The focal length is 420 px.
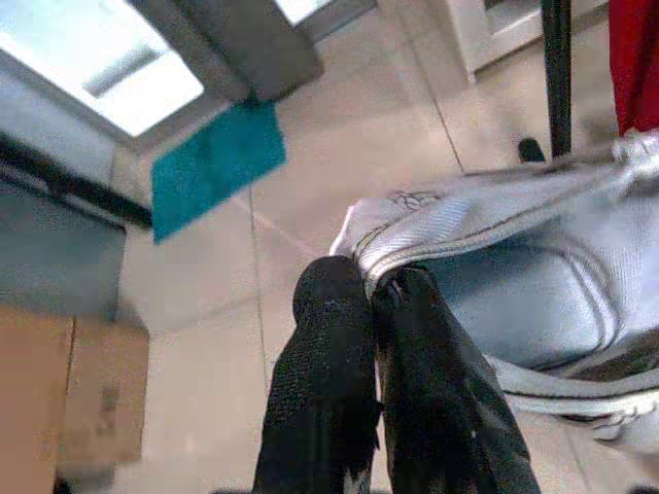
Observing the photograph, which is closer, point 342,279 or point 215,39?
point 342,279

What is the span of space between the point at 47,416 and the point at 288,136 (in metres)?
0.859

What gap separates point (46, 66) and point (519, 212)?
4.726 ft

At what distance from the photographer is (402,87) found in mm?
1004

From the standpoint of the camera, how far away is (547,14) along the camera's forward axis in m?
0.368

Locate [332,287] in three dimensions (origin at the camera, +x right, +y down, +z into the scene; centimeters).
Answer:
(0.0, 0.7, 7.9)

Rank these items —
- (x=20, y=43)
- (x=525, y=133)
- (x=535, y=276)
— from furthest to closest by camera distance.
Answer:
(x=20, y=43) → (x=525, y=133) → (x=535, y=276)

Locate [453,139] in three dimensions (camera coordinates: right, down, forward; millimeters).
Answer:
(259, -239, 902)

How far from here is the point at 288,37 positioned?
96.9 cm

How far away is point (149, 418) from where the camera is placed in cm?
104.9

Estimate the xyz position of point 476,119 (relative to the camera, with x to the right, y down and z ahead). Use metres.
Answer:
(0.305, -0.279, 0.891)

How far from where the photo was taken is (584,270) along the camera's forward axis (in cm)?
12.4

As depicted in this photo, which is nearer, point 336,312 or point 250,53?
point 336,312

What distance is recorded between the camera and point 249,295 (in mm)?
1024

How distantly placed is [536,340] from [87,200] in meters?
1.272

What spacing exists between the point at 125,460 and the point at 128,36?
109.6 cm

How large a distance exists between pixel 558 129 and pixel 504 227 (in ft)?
1.538

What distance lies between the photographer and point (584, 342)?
0.121 m

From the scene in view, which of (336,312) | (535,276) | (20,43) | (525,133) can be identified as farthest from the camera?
(20,43)

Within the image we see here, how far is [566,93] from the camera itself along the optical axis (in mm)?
444

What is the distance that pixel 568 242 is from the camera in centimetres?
12.0

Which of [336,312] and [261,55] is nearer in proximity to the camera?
[336,312]

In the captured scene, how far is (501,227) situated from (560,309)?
0.135 feet
